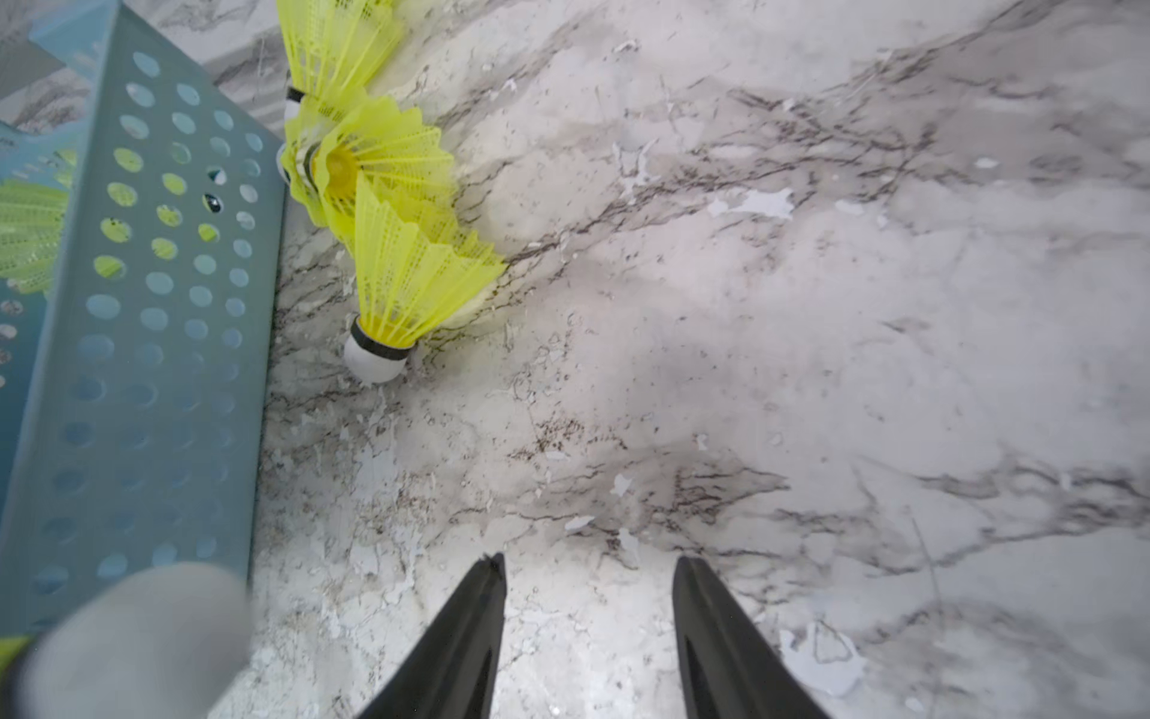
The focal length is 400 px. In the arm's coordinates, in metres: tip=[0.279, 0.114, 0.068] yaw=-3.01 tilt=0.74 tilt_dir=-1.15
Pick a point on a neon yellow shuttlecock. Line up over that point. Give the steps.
Neon yellow shuttlecock: at (381, 143)
Where the gripper would land: (621, 539)
Offset right in the image: about -0.094 m
Offset up in the image: about 0.150 m
Image right, in the arm's axes = (cos(yaw), sin(yaw)) = (cos(-3.01), sin(-3.01)) = (-0.991, -0.131)
Image up, in the arm's axes = (-sin(yaw), cos(yaw)) = (0.131, -0.991)
Move = offset right * image right + offset up * image up = -0.094 * (-0.991, -0.131) + 0.150 * (0.131, -0.991) = (0.113, -0.136) m
New position = tip + move = (0.279, 0.114) + (0.113, -0.136) = (0.392, -0.022) m
Distance to move = sqrt(0.113^2 + (-0.136)^2) = 0.177 m
Lined up before the move (within 0.02 m)? 0.177 >= 0.02, so no
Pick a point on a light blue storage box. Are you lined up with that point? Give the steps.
Light blue storage box: at (133, 370)
Where the gripper would land: (621, 539)
Offset right in the image: about -0.176 m
Offset up in the image: about 0.057 m
Image right, in the arm's axes = (cos(yaw), sin(yaw)) = (cos(-3.01), sin(-3.01)) = (-0.991, -0.131)
Image up, in the arm's axes = (-sin(yaw), cos(yaw)) = (0.131, -0.991)
Move = offset right * image right + offset up * image up = -0.176 * (-0.991, -0.131) + 0.057 * (0.131, -0.991) = (0.182, -0.033) m
New position = tip + move = (0.279, 0.114) + (0.182, -0.033) = (0.461, 0.081) m
Distance to move = sqrt(0.182^2 + (-0.033)^2) = 0.185 m
Lined up (within 0.02 m)? 0.185 >= 0.02, so no
